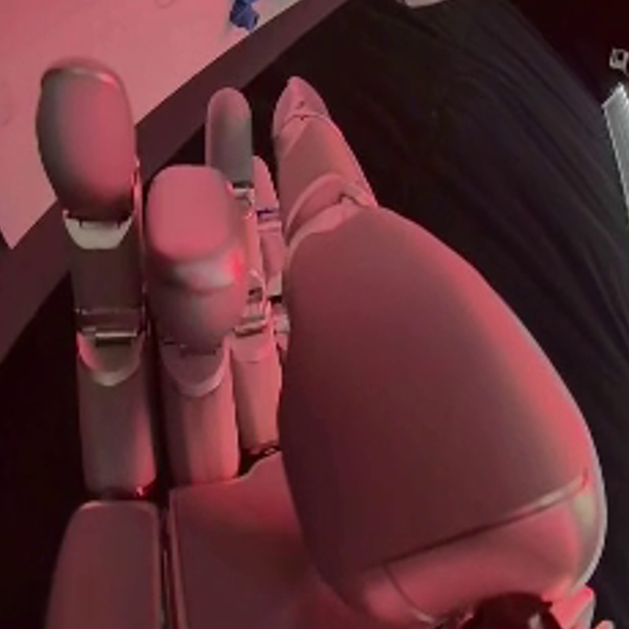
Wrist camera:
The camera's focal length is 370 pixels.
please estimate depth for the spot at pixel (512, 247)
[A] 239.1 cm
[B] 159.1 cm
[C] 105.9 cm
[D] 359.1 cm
[C]
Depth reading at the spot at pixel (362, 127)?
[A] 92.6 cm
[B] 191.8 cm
[A]
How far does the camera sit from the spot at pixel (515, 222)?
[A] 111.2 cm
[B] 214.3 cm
[A]
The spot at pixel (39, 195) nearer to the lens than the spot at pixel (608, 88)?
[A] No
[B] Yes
[B]
